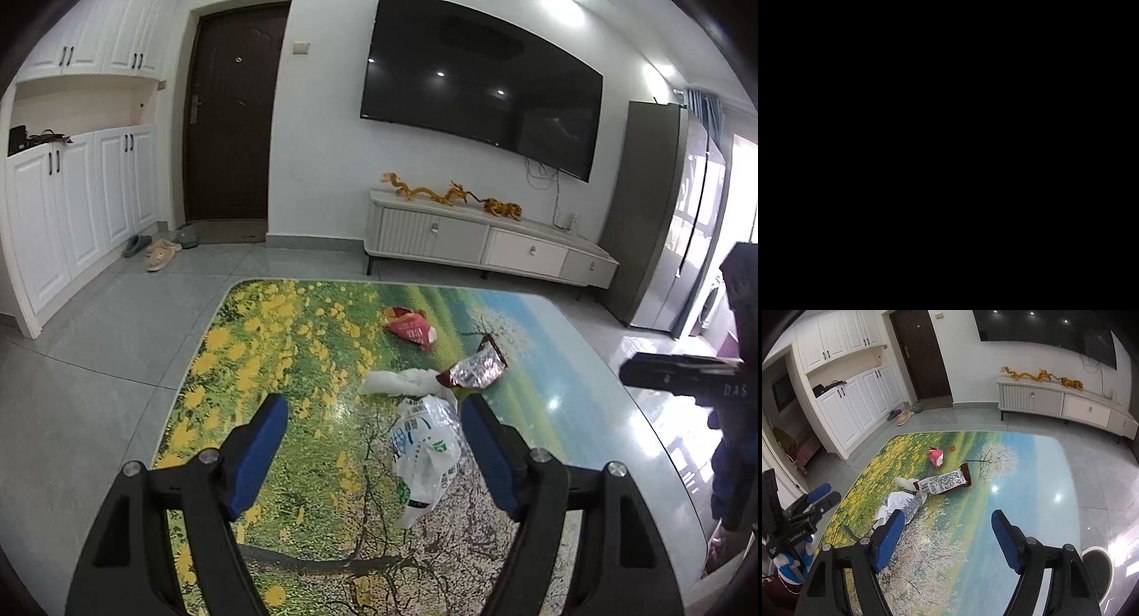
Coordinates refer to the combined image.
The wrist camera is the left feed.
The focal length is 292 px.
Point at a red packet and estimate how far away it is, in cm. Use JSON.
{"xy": [410, 327], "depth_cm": 34.1}
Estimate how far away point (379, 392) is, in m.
0.279
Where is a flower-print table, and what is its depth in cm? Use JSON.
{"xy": [266, 360], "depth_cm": 29.4}
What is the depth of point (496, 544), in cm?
15.7
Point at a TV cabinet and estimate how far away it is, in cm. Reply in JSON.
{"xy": [483, 237], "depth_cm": 144.8}
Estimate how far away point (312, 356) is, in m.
0.310
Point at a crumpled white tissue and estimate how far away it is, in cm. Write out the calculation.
Location: (398, 381)
Opposite edges: (363, 377), (448, 387)
Size in pixels = sqrt((448 - 363)^2 + (387 - 377)^2) = 86 px
Physical size ≈ 8.2 cm
Distance = focal length * physical size / size in pixels = 292 * 8.2 / 86 = 27.8 cm
